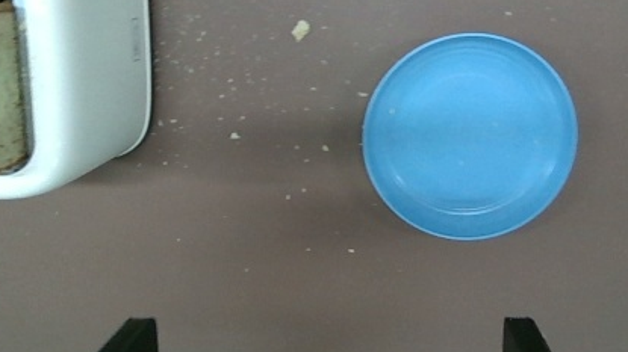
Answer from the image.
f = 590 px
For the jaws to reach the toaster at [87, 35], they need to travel 0.20 m left, 0.09 m up and 0.27 m forward.
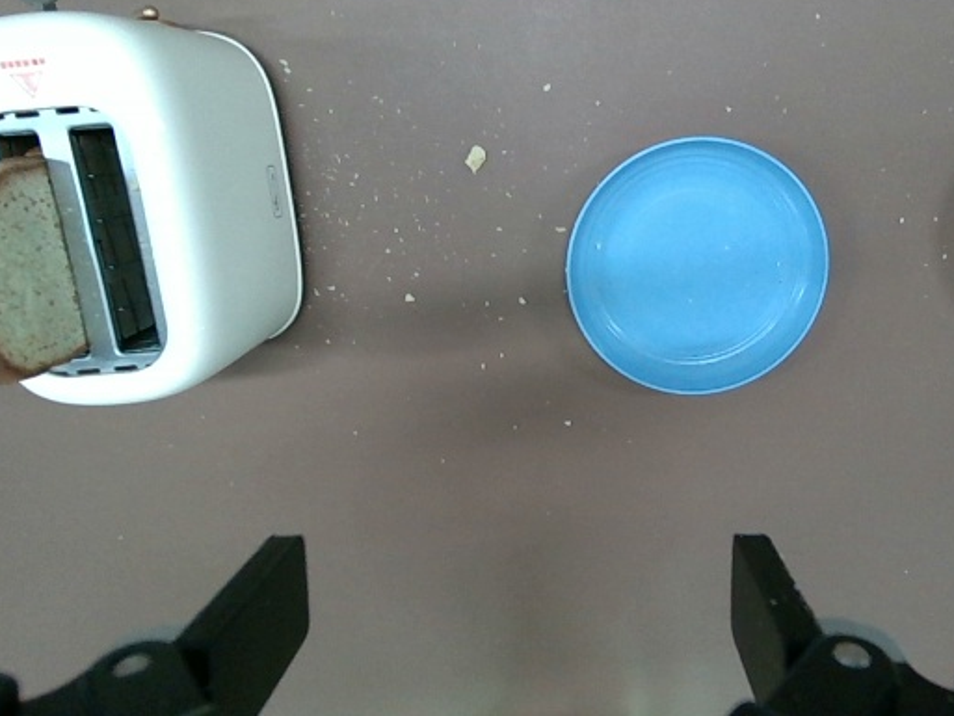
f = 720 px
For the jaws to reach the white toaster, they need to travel 0.20 m left, 0.08 m up and 0.26 m forward.
